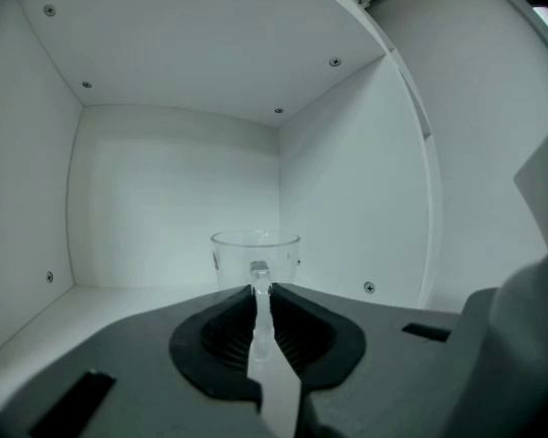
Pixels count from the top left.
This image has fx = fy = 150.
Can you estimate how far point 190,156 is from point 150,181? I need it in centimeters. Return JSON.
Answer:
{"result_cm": 7.9}
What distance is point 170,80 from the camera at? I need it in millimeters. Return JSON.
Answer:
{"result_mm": 140}
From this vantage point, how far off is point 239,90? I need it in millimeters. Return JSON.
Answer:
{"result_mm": 188}
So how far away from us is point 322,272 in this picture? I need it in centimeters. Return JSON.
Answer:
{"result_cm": 23.4}
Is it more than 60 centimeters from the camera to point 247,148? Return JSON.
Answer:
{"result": false}
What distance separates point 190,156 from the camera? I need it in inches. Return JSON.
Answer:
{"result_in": 8.8}
